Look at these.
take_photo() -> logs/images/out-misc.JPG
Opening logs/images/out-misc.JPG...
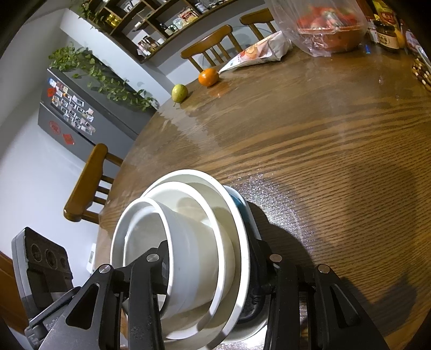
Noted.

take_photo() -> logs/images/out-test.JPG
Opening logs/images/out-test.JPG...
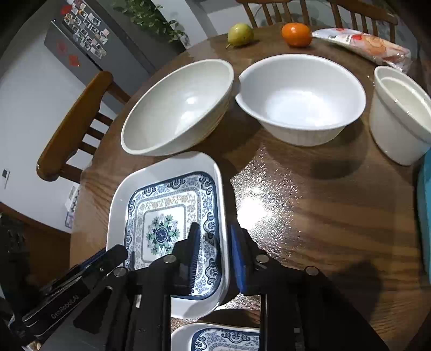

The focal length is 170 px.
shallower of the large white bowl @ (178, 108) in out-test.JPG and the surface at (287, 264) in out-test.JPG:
surface at (287, 264) in out-test.JPG
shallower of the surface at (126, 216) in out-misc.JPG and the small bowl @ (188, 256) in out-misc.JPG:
small bowl @ (188, 256) in out-misc.JPG
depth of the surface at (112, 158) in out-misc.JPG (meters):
0.71
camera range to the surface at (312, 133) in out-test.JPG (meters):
0.09
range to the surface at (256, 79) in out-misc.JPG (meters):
0.30
